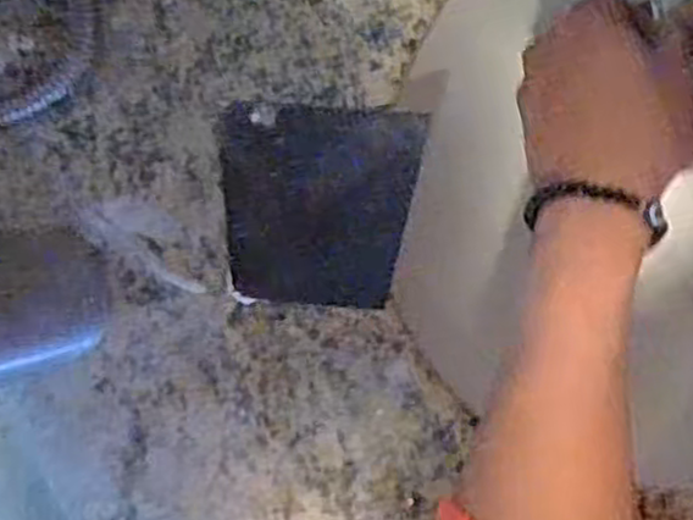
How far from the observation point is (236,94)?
458 millimetres

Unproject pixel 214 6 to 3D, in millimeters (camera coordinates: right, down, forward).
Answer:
(-68, -130, 460)

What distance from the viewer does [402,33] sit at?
1.443 feet

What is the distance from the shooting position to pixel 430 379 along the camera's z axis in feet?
1.461

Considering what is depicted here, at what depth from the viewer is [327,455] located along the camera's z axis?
0.452 metres

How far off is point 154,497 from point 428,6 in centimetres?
28.0

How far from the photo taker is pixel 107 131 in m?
0.470

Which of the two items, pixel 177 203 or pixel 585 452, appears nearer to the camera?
pixel 585 452

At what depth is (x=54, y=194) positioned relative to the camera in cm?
47.3

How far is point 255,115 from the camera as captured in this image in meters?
0.456

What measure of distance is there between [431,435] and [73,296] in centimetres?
19.1

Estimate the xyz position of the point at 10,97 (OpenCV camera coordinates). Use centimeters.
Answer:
(-17.7, -8.7, 48.2)

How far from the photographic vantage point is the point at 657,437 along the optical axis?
520 millimetres

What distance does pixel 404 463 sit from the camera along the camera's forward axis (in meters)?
0.445

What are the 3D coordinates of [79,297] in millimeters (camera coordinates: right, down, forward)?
(-134, 18, 467)

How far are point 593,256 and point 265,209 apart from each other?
18.0 cm

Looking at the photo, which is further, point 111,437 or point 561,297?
point 111,437

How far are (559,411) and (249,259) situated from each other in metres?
0.186

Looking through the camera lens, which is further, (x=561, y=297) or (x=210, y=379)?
(x=210, y=379)

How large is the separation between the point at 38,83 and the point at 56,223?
0.076 meters

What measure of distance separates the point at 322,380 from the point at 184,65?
0.174 metres
